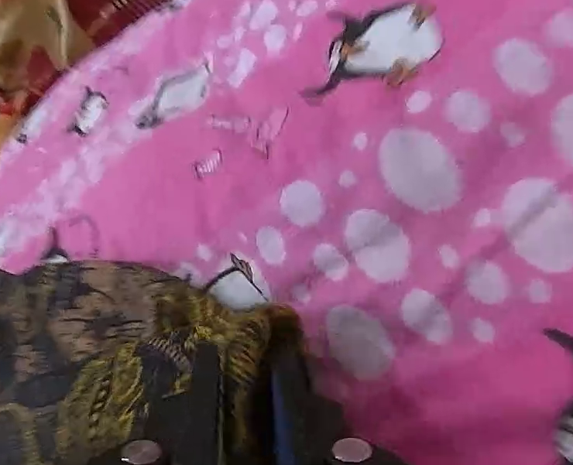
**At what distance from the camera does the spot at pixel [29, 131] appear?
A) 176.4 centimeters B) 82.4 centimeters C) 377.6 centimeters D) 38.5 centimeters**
D) 38.5 centimeters

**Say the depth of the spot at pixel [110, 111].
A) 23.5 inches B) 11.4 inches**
B) 11.4 inches

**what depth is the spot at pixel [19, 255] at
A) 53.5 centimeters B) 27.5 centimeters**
B) 27.5 centimeters

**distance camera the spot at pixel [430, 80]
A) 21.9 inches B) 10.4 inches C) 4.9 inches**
C) 4.9 inches

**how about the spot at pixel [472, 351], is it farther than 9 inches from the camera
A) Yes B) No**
B) No

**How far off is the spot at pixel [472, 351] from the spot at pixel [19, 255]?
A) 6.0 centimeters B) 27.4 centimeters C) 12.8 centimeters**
B) 27.4 centimeters

